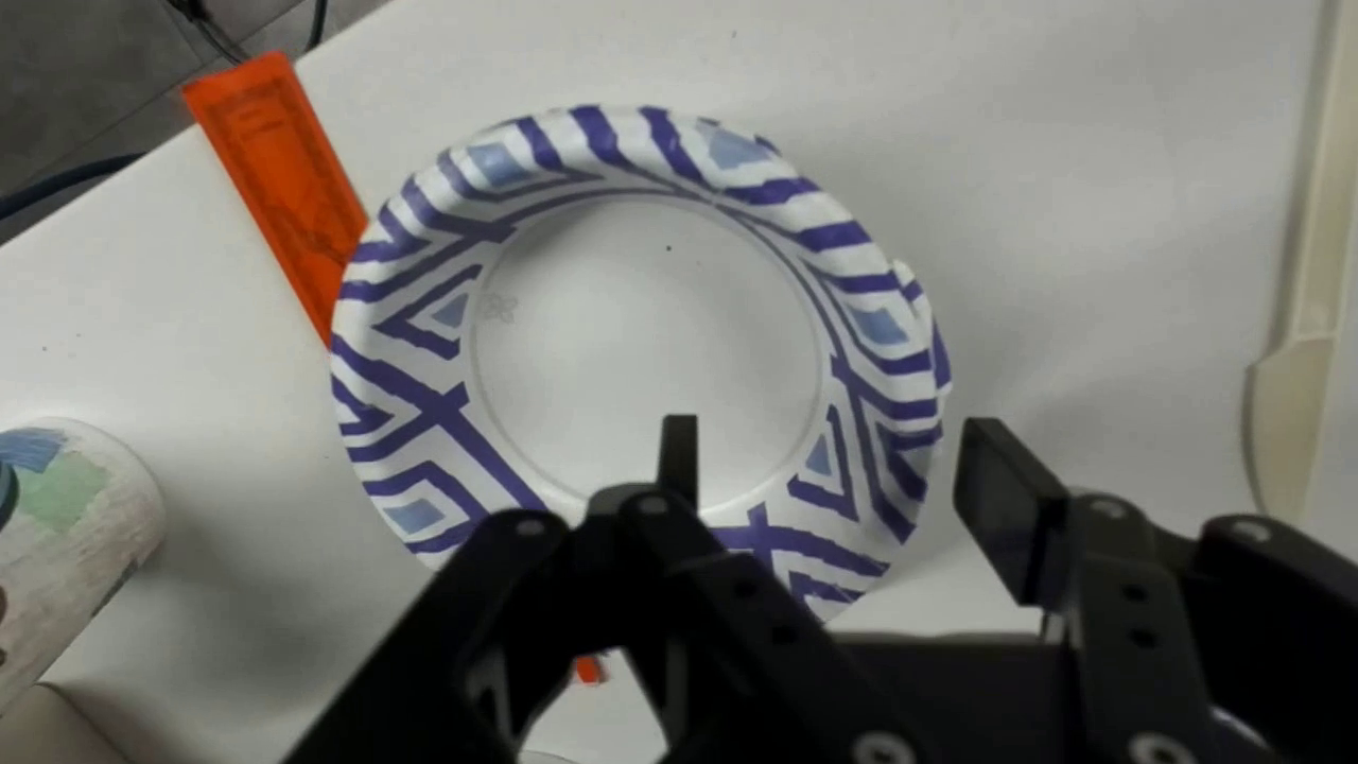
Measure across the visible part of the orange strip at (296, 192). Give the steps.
Physical size ≈ 2.9 cm
Endpoints: (253, 217), (342, 166)
Apparent size = √((342 - 253)² + (217 - 166)²) = 103 px
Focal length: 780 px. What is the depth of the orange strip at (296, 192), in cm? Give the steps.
Depth = focal length × physical size / apparent size = 780 × 2.9 / 103 = 22.0 cm
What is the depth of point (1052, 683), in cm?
8.8
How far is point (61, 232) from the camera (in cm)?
22.8
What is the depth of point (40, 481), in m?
0.234
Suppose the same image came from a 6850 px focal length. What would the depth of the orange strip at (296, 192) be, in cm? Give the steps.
Depth = focal length × physical size / apparent size = 6850 × 2.9 / 103 = 192.9 cm
